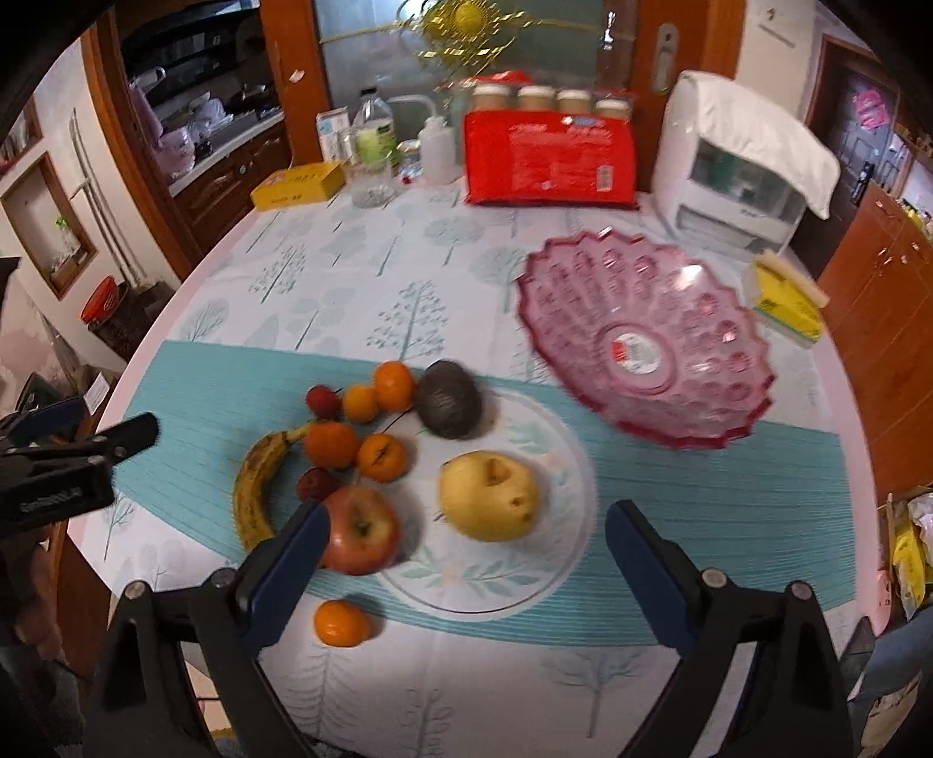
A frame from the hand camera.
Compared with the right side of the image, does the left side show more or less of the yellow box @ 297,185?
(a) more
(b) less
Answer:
a
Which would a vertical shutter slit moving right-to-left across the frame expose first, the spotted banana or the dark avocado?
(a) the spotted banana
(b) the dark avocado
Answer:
b
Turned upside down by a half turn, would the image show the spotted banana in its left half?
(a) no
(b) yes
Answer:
a
